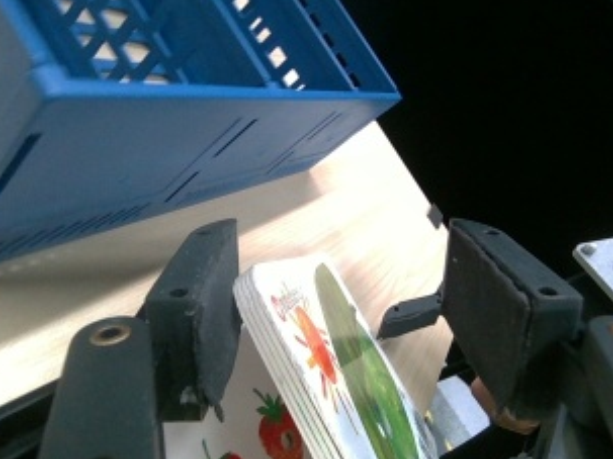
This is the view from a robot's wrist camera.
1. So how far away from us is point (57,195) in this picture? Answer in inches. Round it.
The depth is 5 inches.
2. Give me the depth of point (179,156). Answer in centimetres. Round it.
The camera is 15 centimetres from point (179,156).
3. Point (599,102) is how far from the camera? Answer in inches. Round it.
Its depth is about 45 inches.
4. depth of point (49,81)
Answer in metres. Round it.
0.08 metres from the camera.
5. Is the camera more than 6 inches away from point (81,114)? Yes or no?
no
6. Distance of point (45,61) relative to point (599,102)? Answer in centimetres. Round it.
Estimated: 136 centimetres.
